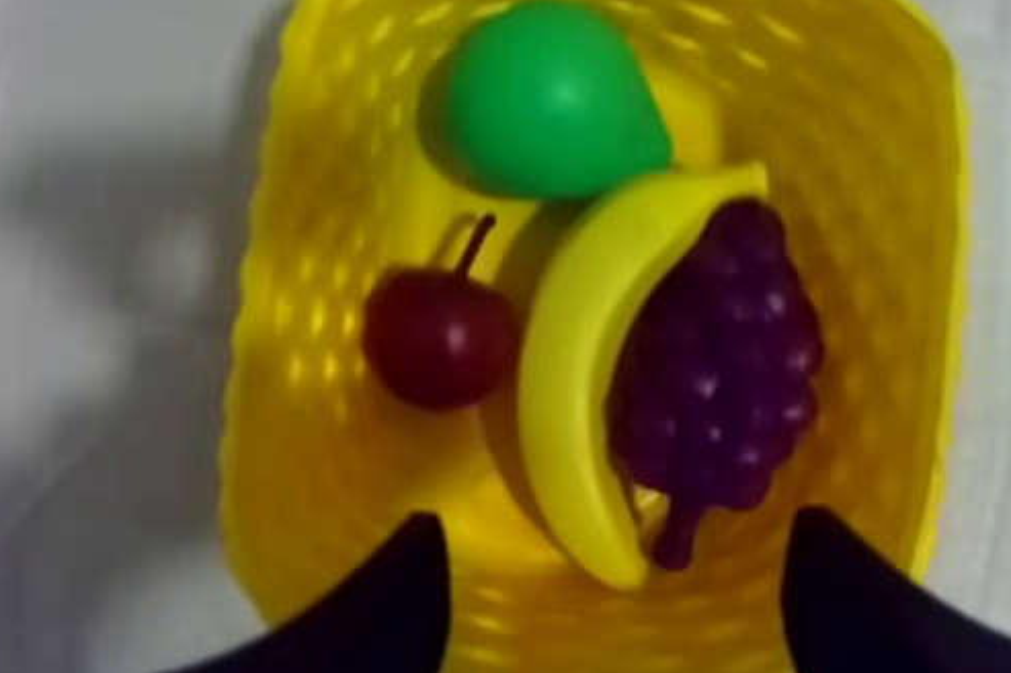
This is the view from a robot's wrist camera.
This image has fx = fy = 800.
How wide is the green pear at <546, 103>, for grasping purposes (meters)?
0.072 m

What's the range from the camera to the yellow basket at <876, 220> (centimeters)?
24.2 cm

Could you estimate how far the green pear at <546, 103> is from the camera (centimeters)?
25.0 cm

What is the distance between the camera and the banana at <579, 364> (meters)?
0.257 m

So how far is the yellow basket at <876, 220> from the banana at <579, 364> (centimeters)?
10.6 cm

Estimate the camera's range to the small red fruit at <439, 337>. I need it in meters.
0.254 m

